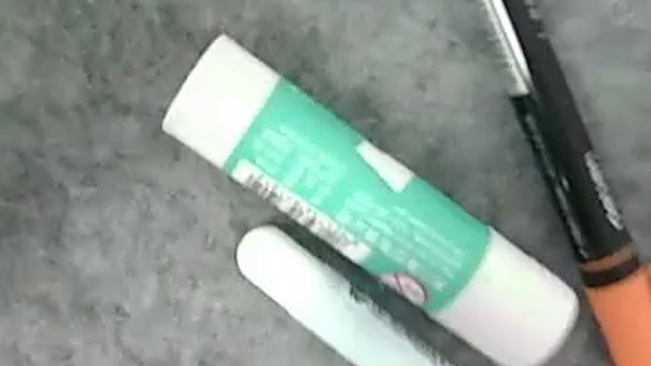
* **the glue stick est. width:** 2.0 cm
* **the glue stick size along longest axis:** 8.4 cm
